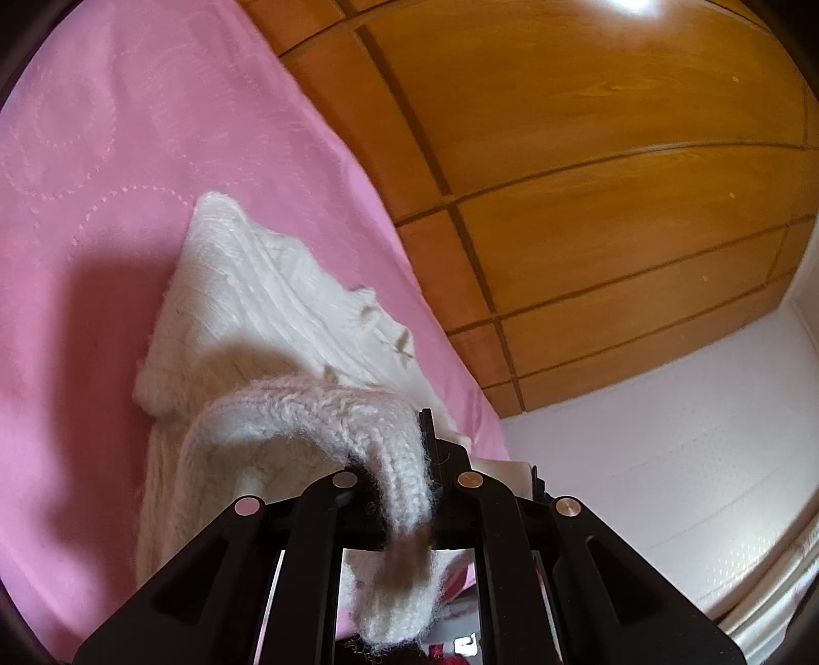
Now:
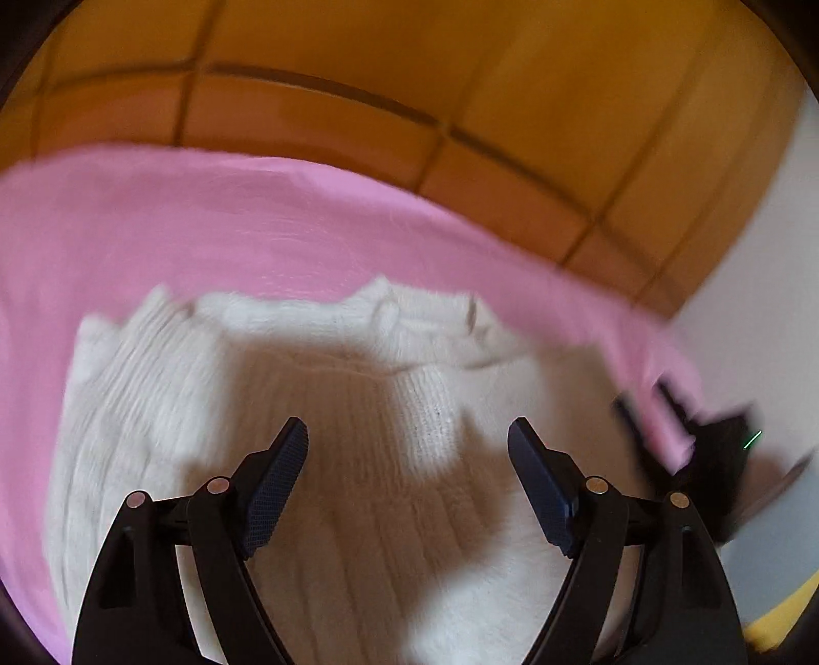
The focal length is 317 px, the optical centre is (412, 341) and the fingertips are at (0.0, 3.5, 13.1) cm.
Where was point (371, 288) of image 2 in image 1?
[365, 293]
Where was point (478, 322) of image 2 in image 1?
[406, 349]
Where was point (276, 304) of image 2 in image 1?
[325, 273]
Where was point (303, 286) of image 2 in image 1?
[329, 264]
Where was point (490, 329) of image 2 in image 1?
[412, 359]
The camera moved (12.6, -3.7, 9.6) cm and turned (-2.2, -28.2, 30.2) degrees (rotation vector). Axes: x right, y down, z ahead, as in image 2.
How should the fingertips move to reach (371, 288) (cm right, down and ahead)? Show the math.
In image 1: (365, 293)
Lens distortion: small
Without the rotation = (365, 293) rotated by (2.2, 28.2, -30.2) degrees = (496, 269)
Parallax in x = 496 − 371 = 125 px
Pixels from centre = 496 − 412 = 84 px
Depth = (focal length × move right − pixels from centre × move ahead) ÷ parallax = (317 × 12.6 − 84 × 9.6) ÷ 125 = (3994.2 − 806.4) ÷ 125 = 3187.8 ÷ 125 = 25.5 cm
Right of the camera = (x − centre x) × depth ÷ focal length = (371 − 412) × 25.5 ÷ 317 = -3.3 cm
Down from the camera = (y − centre y) × depth ÷ focal length = (288 − 341) × 25.5 ÷ 317 = -4.3 cm
Offset = (right, down, depth) − fingertips = (-3.3, -4.3, 25.5) − (0.0, 3.5, 13.1) = (-3.3, -7.8, 12.4) cm
Between the fingers? no
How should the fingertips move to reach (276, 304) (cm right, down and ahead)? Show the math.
In image 1: (325, 273)
Lens distortion: small
Without the rotation = (325, 273) rotated by (2.2, 28.2, -30.2) degrees = (452, 275)
Parallax in x = 452 − 276 = 176 px
Pixels from centre = 452 − 412 = 40 px
Depth = (focal length × move right − pixels from centre × move ahead) ÷ parallax = (317 × 12.6 − 40 × 9.6) ÷ 176 = (3994.2 − 384) ÷ 176 = 3610.2 ÷ 176 = 20.5 cm
Right of the camera ≈ -9.5 cm
Down from the camera ≈ -2.6 cm
Offset = (right, down, depth) − fingertips = (-9.5, -2.6, 20.5) − (0.0, 3.5, 13.1) = (-9.5, -6.1, 7.4) cm
Between the fingers? no
